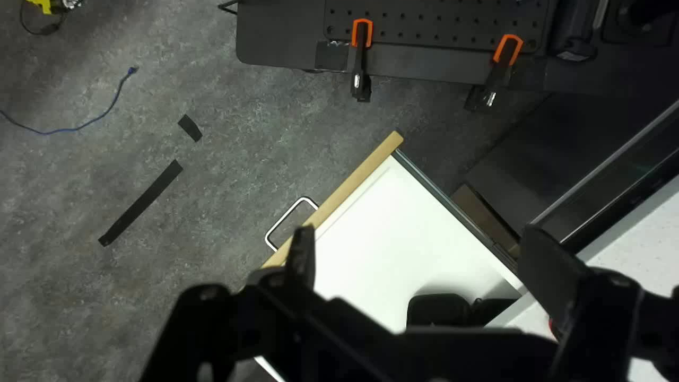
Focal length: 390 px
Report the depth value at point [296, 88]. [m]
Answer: 1.353 m
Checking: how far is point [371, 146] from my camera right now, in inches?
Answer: 53.1 in
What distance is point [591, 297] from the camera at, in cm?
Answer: 10.1 cm
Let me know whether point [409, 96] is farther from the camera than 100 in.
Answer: No
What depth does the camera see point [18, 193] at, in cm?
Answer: 158.9 cm
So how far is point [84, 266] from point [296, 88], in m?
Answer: 1.149 m
